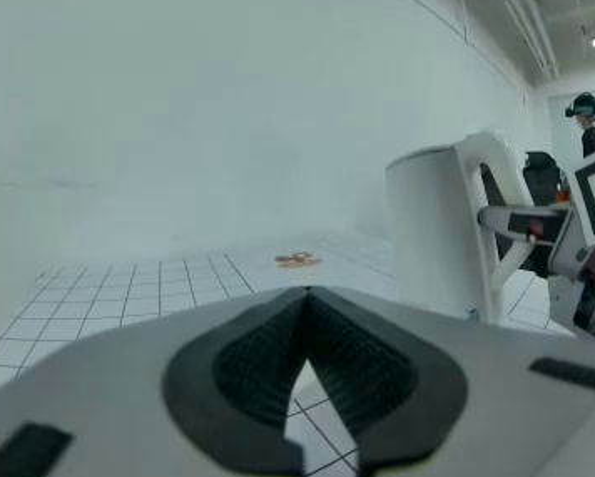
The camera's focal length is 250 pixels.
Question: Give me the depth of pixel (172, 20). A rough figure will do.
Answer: About 52 cm.

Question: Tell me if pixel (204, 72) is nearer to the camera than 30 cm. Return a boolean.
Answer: false

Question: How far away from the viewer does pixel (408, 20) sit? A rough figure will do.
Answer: Around 103 cm.

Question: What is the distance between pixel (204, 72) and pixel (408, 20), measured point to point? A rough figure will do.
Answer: 127 cm

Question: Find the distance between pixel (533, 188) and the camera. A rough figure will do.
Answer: I'd say 161 cm.

